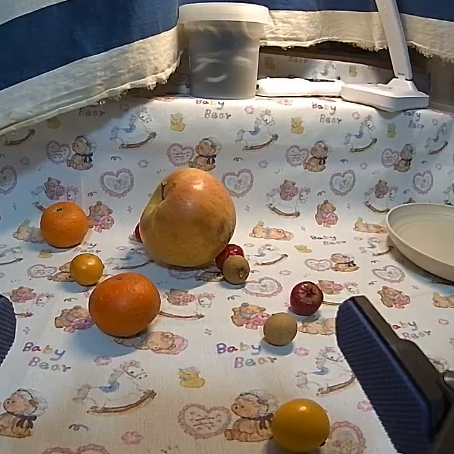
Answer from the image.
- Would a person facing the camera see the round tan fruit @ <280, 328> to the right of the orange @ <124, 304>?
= no
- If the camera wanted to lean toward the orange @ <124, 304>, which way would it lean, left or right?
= left
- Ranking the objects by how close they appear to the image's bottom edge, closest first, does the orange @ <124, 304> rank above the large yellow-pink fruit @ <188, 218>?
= yes
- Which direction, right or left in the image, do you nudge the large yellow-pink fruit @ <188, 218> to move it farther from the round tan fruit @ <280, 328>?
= left
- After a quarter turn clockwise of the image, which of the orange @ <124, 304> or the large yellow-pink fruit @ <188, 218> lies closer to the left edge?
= the orange
